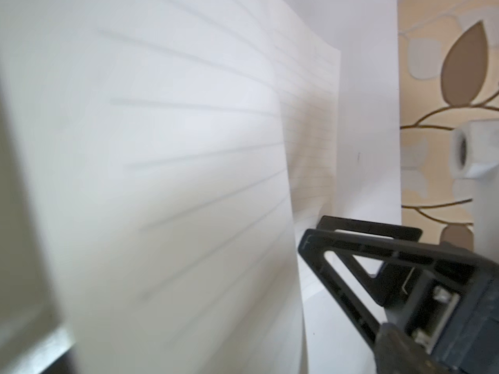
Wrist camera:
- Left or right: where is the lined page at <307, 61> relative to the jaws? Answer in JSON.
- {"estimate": "right"}
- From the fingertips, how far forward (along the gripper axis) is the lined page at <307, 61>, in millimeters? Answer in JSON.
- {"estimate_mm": 167}
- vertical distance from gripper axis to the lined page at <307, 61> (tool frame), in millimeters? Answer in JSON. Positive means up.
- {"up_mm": 77}
